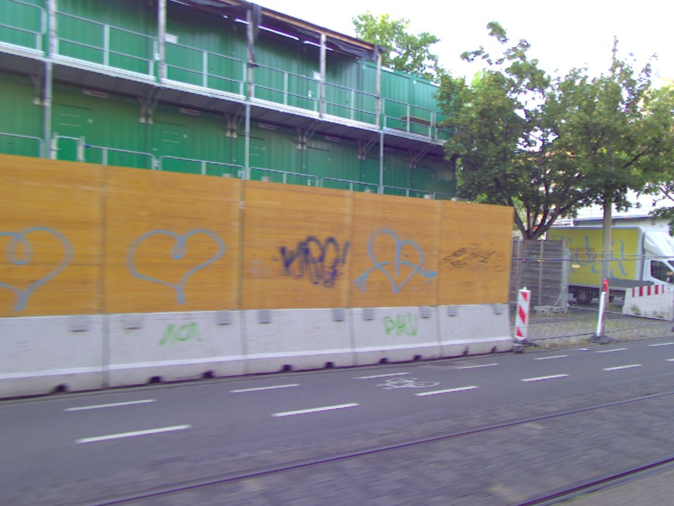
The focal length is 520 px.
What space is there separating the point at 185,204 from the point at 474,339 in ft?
20.6

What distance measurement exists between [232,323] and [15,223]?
3.21m

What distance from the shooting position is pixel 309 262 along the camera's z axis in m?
9.04

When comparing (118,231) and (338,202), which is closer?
(118,231)

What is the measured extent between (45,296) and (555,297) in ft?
52.1

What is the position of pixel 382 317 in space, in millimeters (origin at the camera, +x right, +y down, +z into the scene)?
(856, 1151, 9696)

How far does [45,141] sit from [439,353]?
9807 mm

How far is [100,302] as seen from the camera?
7.45 m

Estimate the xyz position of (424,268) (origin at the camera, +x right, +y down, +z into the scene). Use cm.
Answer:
(172, 29, 1024)

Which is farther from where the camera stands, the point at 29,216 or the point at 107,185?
the point at 107,185

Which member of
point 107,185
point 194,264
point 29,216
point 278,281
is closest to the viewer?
point 29,216

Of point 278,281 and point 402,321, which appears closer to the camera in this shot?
point 278,281

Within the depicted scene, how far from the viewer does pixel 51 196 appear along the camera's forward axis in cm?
711

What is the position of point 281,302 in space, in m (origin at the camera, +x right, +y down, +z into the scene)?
(-0.92, 0.79, 8.77)

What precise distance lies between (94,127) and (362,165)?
8.72 meters

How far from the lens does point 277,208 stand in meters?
8.71

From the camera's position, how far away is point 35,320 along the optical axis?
7.00 metres

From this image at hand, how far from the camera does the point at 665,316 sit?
14901 mm

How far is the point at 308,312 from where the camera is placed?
898cm

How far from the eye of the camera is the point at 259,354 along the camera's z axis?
8.39 metres

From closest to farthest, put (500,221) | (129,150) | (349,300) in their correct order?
(349,300)
(500,221)
(129,150)

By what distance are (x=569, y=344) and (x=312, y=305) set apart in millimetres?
6572

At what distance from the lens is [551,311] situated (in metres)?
17.5
